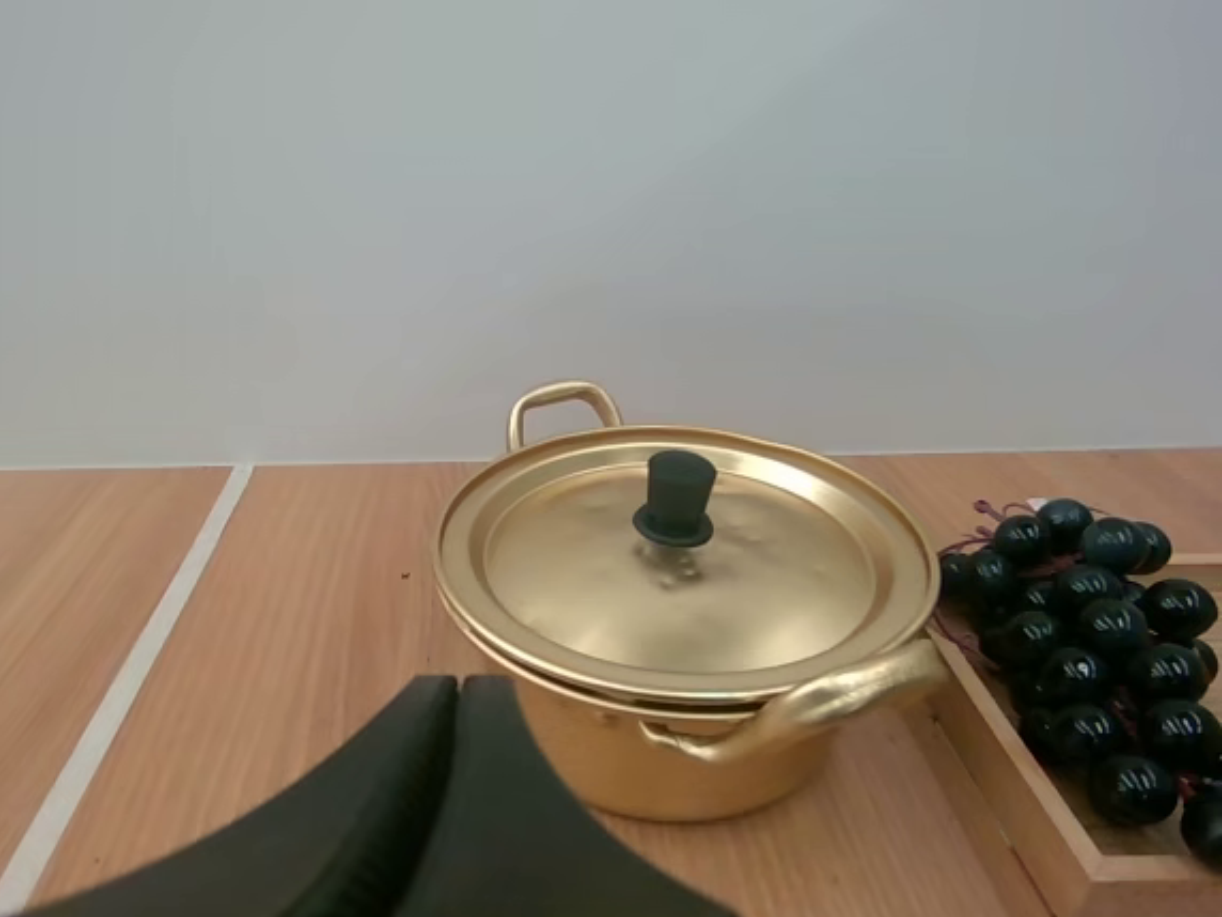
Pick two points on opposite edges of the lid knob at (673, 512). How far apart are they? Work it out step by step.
Actual span ≈ 3.1 cm
Endpoints: (672, 546), (675, 452)
Span in the image = √((675 − 672)² + (546 − 452)²) = 94 px
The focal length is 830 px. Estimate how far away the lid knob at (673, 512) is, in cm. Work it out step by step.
Distance = focal length × actual span ÷ span in the image = 830 × 3.1 ÷ 94 = 27.4 cm
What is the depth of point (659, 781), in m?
0.252
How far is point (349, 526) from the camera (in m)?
0.434
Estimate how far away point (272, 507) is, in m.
0.451
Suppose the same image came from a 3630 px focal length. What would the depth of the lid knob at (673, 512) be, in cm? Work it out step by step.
Distance = focal length × actual span ÷ span in the image = 3630 × 3.1 ÷ 94 = 119.7 cm
